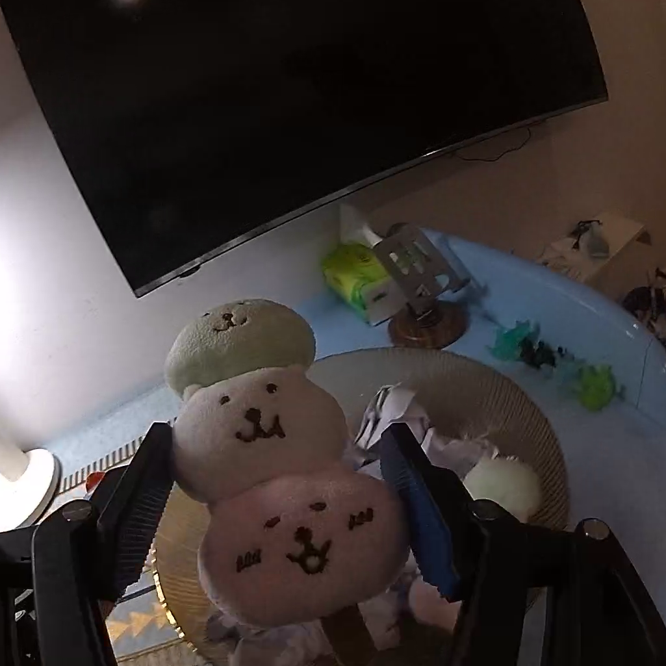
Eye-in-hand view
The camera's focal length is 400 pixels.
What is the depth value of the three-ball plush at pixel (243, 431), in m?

roughly 0.102 meters

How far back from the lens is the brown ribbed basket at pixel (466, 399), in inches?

roughly 10.3 inches

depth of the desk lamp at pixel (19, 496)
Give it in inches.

roughly 16.4 inches

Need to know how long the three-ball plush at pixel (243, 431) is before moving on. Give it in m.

roughly 0.049 meters

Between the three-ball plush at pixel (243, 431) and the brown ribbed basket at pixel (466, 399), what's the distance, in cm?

roughly 21.7 centimeters

